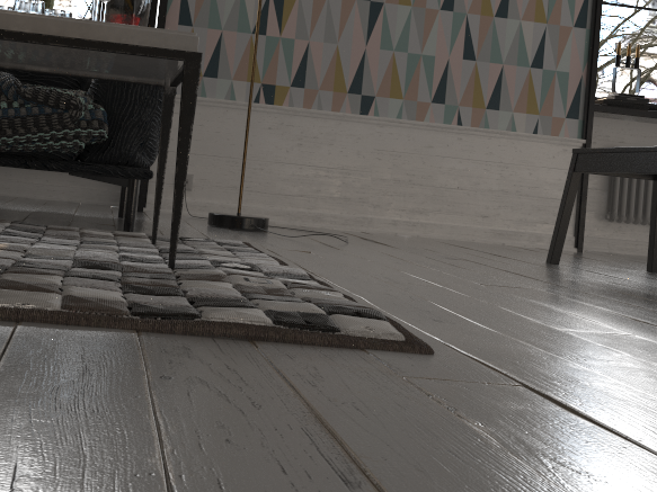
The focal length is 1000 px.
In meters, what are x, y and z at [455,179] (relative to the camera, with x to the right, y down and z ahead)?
(0.66, -0.35, 5.26)

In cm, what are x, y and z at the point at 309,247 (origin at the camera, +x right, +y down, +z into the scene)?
(-7, 0, 355)

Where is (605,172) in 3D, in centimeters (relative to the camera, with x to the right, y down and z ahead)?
(101, -27, 370)

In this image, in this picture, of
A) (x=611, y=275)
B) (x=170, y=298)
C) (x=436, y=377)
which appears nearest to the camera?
(x=436, y=377)

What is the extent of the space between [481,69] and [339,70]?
2.52 feet

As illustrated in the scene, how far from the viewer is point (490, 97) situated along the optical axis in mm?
5276

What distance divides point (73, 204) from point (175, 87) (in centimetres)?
234

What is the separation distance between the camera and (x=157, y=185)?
2697 mm

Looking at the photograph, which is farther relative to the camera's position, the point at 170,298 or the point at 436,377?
the point at 170,298

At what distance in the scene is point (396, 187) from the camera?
5.19 meters

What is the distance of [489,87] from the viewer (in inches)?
207

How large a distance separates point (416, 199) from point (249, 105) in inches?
53.0

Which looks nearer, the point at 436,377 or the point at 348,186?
the point at 436,377

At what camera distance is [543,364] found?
1.44 m

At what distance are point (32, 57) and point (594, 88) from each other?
12.2 ft

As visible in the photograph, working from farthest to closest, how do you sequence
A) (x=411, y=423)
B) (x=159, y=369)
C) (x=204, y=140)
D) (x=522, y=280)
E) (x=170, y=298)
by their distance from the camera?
(x=204, y=140)
(x=522, y=280)
(x=170, y=298)
(x=159, y=369)
(x=411, y=423)

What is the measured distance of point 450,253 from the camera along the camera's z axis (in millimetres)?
3976

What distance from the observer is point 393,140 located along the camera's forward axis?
517 cm

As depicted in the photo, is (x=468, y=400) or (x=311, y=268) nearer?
(x=468, y=400)

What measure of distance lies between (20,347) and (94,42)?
0.97 metres

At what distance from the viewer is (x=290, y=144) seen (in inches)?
199

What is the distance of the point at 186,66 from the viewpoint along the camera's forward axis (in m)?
2.00

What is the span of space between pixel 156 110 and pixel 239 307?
1918 mm
